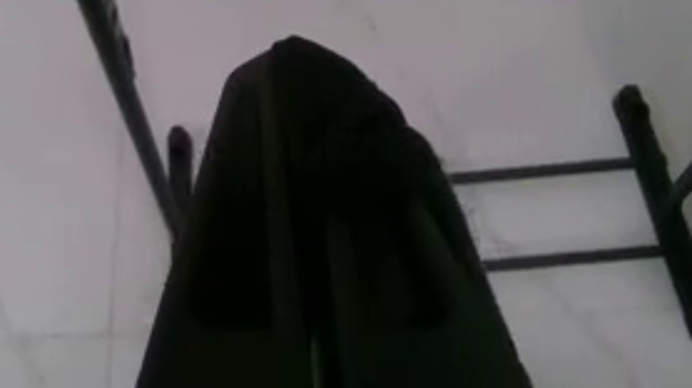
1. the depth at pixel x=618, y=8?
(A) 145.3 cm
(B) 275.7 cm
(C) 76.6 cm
A
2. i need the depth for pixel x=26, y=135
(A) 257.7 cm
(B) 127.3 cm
B
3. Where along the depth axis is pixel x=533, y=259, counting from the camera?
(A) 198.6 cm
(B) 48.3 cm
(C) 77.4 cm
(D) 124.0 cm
D
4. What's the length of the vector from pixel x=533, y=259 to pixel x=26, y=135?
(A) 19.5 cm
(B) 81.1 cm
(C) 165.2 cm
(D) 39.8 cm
B
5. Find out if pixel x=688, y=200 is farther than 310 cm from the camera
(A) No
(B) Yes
A
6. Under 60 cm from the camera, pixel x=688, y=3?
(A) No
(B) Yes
A
